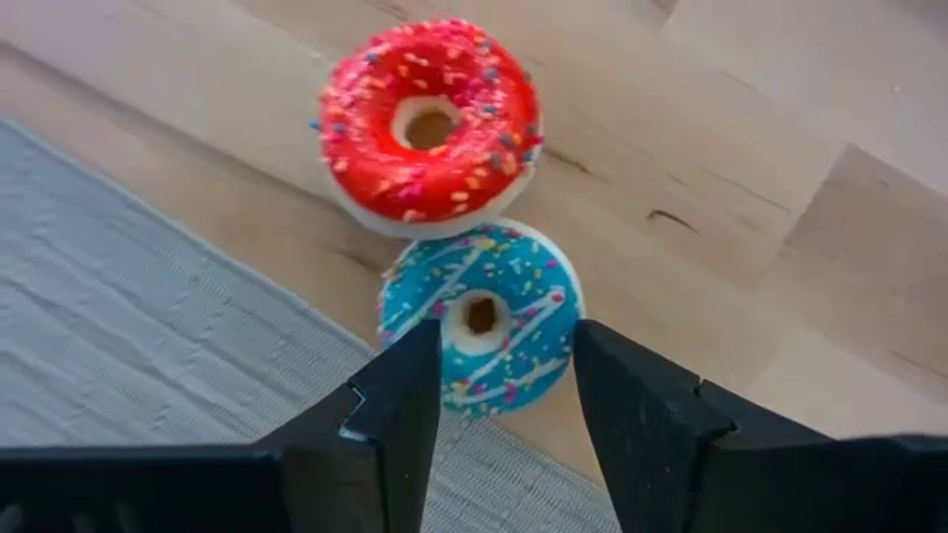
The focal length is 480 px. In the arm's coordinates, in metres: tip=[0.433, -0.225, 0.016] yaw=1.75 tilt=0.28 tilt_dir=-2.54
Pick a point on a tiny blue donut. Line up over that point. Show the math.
Tiny blue donut: pixel (482, 320)
Going straight down, the gripper lands at: (519, 348)
Gap right in the image ≈ -0.009 m
Gap up in the image ≈ 0.006 m
Image right, in the arm's axes = (cos(yaw), sin(yaw)) = (cos(1.75), sin(1.75)) = (-0.178, 0.984)
Image up, in the arm's axes = (-sin(yaw), cos(yaw)) = (-0.984, -0.178)
Move = gap right * image right + gap up * image up = -0.009 * (-0.178, 0.984) + 0.006 * (-0.984, -0.178) = (-0.004, -0.010) m
New position = tip + move = (0.433, -0.225) + (-0.004, -0.010) = (0.429, -0.235) m
Length of the move = sqrt((-0.004)^2 + (-0.010)^2) = 0.011 m
Lined up to begin with (within 0.02 m)? 0.011 < 0.02, so yes
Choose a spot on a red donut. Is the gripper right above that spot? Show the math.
Red donut: pixel (430, 126)
Going straight down, the gripper lands at: (519, 348)
Gap right in the image ≈ -0.020 m
Gap up in the image ≈ 0.049 m
Image right, in the arm's axes = (cos(yaw), sin(yaw)) = (cos(1.75), sin(1.75)) = (-0.178, 0.984)
Image up, in the arm's axes = (-sin(yaw), cos(yaw)) = (-0.984, -0.178)
Move = gap right * image right + gap up * image up = -0.020 * (-0.178, 0.984) + 0.049 * (-0.984, -0.178) = (-0.045, -0.028) m
New position = tip + move = (0.433, -0.225) + (-0.045, -0.028) = (0.388, -0.253) m
Length of the move = sqrt((-0.045)^2 + (-0.028)^2) = 0.053 m
Lined up (within 0.02 m)? 0.053 >= 0.02, so no
